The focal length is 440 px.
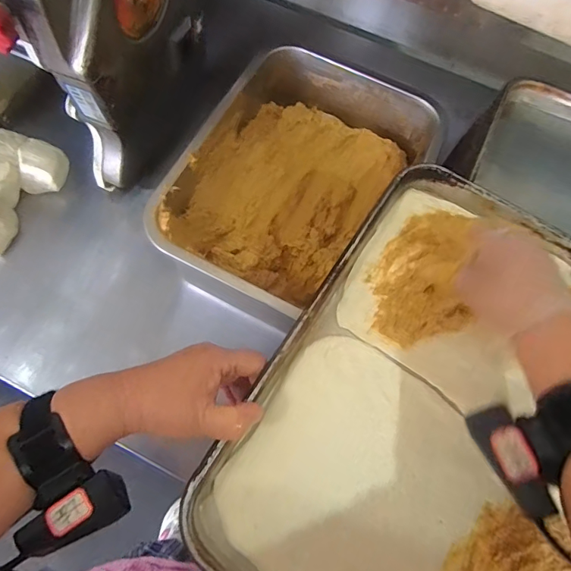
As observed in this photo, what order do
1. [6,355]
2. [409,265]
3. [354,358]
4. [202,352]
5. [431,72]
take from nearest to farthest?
[202,352] → [354,358] → [409,265] → [6,355] → [431,72]

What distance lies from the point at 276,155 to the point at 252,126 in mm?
55

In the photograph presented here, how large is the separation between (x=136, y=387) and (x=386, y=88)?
49.1 cm

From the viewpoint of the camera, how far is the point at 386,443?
1.219 ft

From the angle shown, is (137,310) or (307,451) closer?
(307,451)

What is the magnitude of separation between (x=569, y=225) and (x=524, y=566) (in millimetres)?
352

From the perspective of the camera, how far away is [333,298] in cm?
41.7

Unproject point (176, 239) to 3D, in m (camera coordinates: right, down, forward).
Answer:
(-0.134, -0.057, 0.529)

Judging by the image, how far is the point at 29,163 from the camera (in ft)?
1.932

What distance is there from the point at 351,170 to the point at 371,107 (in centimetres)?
9.2

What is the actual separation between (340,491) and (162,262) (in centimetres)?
36.1

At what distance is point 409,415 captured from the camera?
0.381 meters

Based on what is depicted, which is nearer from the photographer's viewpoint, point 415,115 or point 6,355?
point 6,355

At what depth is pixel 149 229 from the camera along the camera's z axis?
0.461m

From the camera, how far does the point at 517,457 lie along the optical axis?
306mm

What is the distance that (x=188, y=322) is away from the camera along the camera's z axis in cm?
58.5

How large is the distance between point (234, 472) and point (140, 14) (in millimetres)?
443

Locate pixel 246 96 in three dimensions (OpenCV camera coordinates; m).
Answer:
(-0.053, -0.251, 0.572)

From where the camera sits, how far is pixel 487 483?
37.0 centimetres

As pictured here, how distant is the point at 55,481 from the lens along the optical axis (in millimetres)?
311

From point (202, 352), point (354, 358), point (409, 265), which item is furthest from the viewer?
point (409, 265)

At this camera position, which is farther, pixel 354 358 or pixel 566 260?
pixel 566 260

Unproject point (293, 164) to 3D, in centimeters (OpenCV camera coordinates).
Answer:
(1.0, -16.4, 59.4)
